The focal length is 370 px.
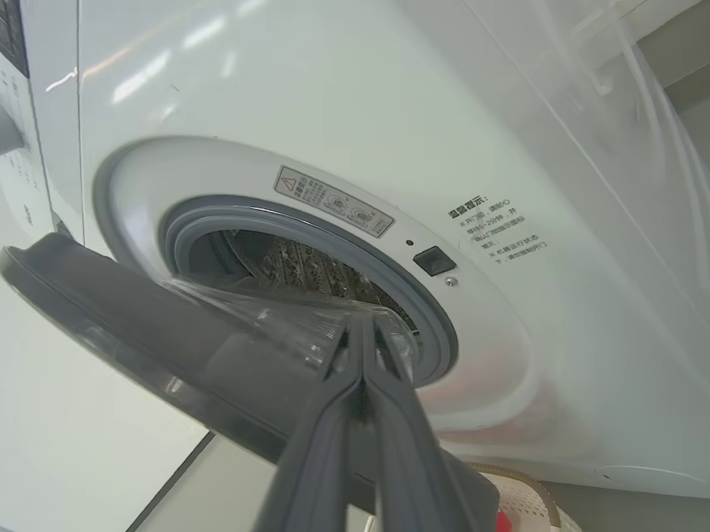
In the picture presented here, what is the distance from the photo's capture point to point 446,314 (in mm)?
293

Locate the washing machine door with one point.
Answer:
(122, 311)

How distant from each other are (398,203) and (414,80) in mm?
65

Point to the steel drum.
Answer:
[293, 262]

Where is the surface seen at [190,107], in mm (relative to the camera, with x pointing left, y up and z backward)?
(84, 81, -183)

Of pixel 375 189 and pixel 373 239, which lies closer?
pixel 375 189

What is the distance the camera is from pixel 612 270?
174mm

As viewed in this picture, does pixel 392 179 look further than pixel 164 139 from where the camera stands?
No

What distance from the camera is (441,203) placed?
0.179 metres

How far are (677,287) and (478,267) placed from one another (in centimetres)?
11.8

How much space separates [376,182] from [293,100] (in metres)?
0.054

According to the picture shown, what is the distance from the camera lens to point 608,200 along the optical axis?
0.180 metres

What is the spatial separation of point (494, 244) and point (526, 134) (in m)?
0.059

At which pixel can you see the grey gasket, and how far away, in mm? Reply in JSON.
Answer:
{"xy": [189, 220], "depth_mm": 298}

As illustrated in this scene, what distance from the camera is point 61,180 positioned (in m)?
0.304

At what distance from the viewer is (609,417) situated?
0.303m

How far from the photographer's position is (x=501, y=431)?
41.6cm

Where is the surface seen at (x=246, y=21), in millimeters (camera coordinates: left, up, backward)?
(42, 94, -136)

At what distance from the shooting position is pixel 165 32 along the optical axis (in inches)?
5.96

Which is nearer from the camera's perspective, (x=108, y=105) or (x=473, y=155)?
(x=473, y=155)
